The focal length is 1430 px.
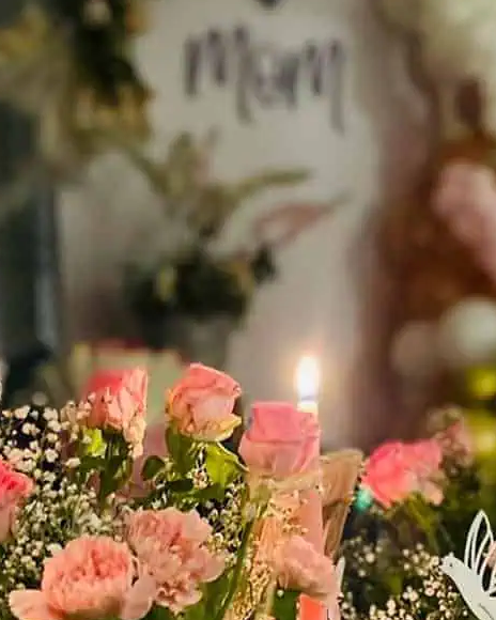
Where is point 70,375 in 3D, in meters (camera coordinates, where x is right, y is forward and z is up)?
(-0.31, 2.51, -0.12)

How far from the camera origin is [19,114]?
2.69m

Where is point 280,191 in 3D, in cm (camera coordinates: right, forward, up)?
(7, 292, 24)

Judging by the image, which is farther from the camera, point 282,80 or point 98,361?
point 282,80

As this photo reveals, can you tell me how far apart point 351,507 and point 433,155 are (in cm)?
200

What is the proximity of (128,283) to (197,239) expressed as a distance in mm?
173

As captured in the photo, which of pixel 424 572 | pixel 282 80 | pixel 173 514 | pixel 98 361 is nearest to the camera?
pixel 173 514

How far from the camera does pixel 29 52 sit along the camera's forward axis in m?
2.70

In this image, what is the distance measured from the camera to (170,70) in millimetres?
2863

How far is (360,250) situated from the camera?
2.98m

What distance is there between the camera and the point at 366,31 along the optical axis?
9.80ft

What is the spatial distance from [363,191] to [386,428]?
494mm

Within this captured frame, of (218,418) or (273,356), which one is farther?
(273,356)

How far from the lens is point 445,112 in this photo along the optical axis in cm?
294

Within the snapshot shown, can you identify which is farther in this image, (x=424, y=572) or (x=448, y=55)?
(x=448, y=55)

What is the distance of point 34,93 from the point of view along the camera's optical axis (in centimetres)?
271

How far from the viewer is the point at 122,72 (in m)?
2.75

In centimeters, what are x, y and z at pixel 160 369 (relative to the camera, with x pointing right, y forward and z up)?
(-15, 239, -10)

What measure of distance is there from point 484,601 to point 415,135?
229cm

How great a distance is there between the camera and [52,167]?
2.72m

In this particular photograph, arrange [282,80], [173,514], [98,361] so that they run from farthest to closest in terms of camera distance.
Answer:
[282,80]
[98,361]
[173,514]

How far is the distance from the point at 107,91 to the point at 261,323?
1.79ft

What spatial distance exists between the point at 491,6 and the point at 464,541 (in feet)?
5.96
